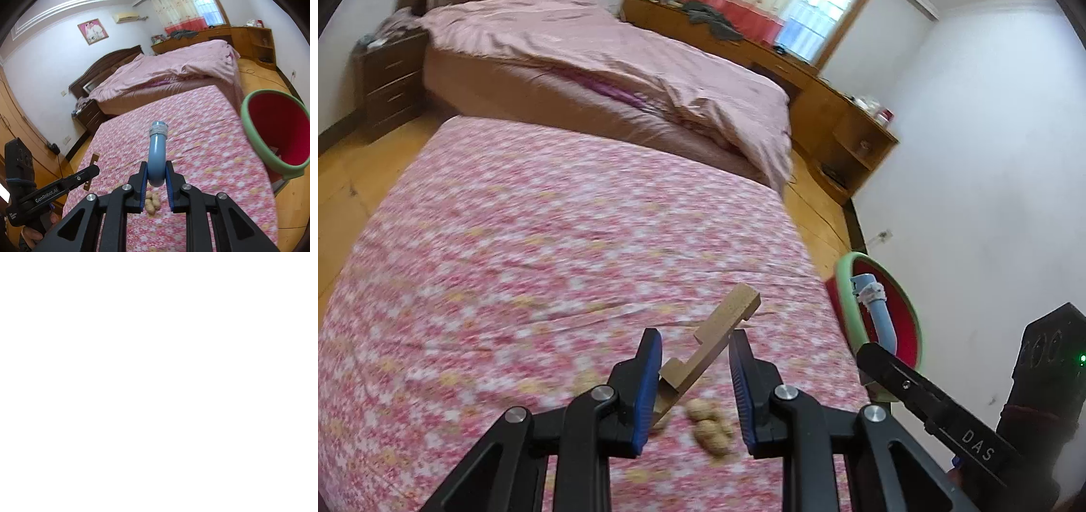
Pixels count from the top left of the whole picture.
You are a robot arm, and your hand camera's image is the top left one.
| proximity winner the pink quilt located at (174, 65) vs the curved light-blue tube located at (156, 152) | curved light-blue tube |
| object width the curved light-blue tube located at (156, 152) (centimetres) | 1.7 |
